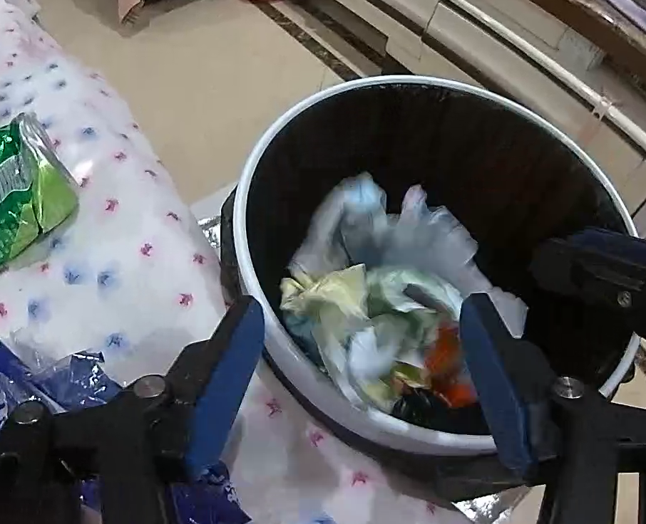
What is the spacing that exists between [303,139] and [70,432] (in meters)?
0.18

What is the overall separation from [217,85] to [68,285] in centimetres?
92.4

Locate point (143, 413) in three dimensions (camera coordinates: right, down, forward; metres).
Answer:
(-0.034, 0.030, 0.076)

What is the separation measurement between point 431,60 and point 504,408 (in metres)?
0.96

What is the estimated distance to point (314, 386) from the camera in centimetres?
14.8

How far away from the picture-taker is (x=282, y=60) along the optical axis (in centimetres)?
105.6

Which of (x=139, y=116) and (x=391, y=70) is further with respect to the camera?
(x=391, y=70)

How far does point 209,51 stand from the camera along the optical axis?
1.05 metres

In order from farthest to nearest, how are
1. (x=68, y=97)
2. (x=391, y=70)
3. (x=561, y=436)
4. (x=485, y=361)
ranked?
1. (x=391, y=70)
2. (x=68, y=97)
3. (x=485, y=361)
4. (x=561, y=436)

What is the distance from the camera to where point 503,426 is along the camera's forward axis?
81 mm

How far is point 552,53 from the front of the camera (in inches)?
27.02

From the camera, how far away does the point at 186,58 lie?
1025 millimetres

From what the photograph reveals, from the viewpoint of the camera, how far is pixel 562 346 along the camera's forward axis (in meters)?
0.21

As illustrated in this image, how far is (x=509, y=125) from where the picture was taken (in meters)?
0.24

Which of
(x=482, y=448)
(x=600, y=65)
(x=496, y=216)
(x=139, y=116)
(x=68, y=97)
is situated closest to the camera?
(x=482, y=448)

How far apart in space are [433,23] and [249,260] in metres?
0.88

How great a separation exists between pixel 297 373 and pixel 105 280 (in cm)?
9.7

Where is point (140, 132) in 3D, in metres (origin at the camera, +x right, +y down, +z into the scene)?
(-0.117, -0.078, 0.252)

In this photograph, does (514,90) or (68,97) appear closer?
(68,97)

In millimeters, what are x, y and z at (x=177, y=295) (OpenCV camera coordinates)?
(-61, 15, 180)

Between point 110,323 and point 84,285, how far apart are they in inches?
0.93

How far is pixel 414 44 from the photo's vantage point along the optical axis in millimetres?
902

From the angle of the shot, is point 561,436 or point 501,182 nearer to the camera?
point 561,436
